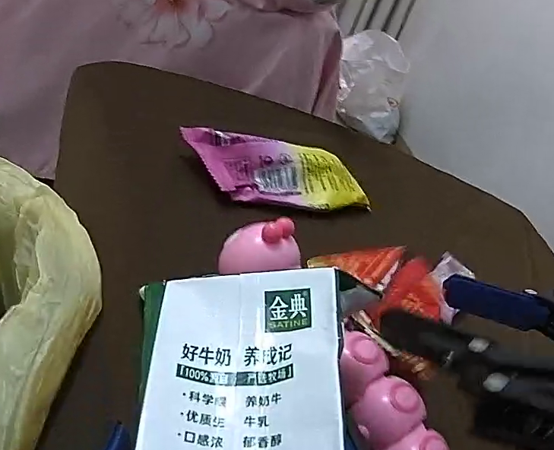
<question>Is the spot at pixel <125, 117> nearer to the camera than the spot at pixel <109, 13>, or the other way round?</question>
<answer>spot at pixel <125, 117></answer>
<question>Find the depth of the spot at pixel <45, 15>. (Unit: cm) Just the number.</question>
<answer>41.6</answer>
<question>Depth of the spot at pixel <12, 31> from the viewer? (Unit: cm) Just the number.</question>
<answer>41.8</answer>
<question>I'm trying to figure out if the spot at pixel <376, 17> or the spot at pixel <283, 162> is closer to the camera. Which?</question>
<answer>spot at pixel <283, 162></answer>
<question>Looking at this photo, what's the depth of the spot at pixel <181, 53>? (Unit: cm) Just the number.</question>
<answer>46.1</answer>
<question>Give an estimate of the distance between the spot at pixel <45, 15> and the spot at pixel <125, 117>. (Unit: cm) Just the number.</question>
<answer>23.4</answer>
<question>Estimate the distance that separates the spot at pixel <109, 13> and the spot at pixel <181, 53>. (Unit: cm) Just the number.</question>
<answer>8.8</answer>
